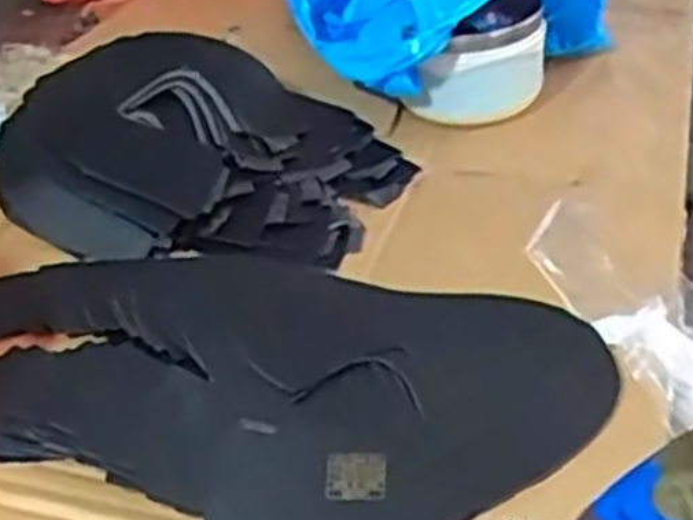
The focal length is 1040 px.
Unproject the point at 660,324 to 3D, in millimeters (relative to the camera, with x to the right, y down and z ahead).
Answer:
(168, 34, 563)

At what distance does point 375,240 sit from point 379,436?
0.661 feet

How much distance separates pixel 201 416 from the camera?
54.2 centimetres

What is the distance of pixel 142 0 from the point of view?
1.097 m

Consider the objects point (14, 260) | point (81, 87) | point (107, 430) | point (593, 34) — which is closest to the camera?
point (107, 430)

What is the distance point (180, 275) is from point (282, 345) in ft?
0.350

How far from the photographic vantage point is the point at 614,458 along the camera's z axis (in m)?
0.514

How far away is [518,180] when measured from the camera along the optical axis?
75.5cm

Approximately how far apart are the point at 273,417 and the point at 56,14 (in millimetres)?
683

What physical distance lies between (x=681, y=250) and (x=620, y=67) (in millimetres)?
306

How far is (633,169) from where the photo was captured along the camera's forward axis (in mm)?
758

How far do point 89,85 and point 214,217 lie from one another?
15.6 centimetres

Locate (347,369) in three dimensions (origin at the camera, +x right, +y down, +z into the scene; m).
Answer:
(0.001, 0.059, 0.561)

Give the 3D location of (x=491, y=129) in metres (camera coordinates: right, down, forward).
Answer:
(0.115, -0.104, 0.828)

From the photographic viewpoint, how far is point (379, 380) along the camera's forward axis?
55.5 cm

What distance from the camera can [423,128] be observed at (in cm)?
82.7

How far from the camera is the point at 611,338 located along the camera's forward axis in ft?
1.859

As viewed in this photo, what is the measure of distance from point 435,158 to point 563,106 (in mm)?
136

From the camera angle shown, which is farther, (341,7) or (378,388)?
(341,7)

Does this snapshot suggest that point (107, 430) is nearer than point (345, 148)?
Yes

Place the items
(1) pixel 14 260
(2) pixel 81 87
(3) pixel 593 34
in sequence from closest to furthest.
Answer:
(1) pixel 14 260 → (2) pixel 81 87 → (3) pixel 593 34

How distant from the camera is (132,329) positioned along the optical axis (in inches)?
23.69

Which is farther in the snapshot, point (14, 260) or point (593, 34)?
point (593, 34)
